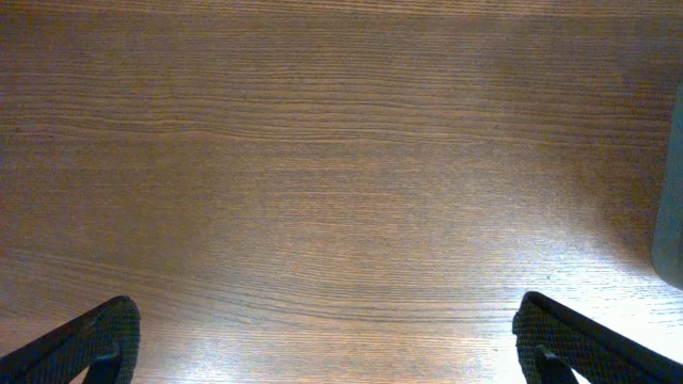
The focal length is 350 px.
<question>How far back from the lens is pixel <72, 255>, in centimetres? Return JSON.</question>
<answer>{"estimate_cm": 32}</answer>
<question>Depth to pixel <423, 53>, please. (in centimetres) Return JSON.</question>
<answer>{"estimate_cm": 29}</answer>
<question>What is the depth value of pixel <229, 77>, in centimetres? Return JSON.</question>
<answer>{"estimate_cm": 30}</answer>
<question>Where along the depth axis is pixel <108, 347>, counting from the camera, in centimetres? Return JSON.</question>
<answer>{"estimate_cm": 7}</answer>
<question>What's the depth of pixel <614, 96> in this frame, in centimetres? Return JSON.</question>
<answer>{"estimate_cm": 29}</answer>
